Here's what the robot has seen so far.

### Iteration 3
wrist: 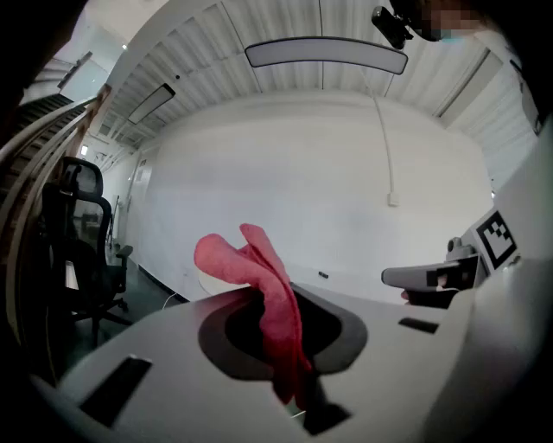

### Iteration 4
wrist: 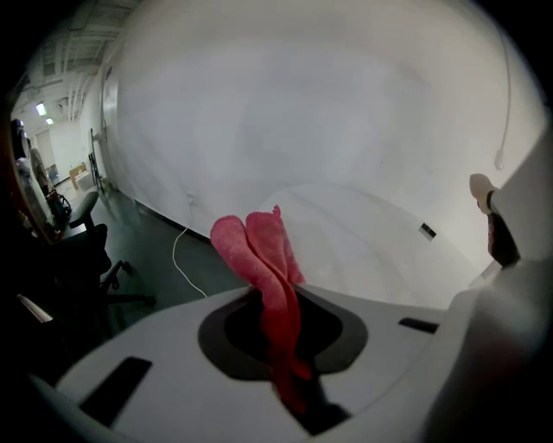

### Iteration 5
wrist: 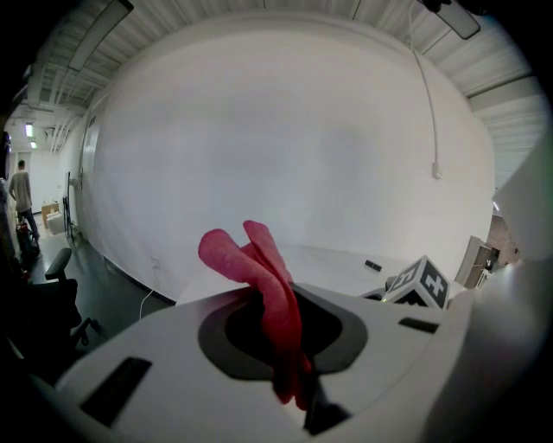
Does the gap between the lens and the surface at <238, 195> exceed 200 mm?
yes
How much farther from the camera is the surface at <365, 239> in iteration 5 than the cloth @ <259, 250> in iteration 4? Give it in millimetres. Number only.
475
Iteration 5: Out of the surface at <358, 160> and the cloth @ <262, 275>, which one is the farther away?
surface at <358, 160>
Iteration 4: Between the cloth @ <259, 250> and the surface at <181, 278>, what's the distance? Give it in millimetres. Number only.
1166
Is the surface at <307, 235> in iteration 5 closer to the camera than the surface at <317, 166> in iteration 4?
no
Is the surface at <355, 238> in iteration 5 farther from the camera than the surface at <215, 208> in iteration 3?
no
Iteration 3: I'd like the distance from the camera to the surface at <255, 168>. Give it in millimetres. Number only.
1080
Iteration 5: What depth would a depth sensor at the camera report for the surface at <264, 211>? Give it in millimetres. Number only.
587
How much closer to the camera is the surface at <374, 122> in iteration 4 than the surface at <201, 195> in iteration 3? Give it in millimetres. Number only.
857
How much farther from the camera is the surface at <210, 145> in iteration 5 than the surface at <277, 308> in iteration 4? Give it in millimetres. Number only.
457
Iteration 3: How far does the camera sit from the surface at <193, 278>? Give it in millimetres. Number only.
1122
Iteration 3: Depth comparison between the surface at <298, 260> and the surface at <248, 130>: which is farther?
surface at <248, 130>
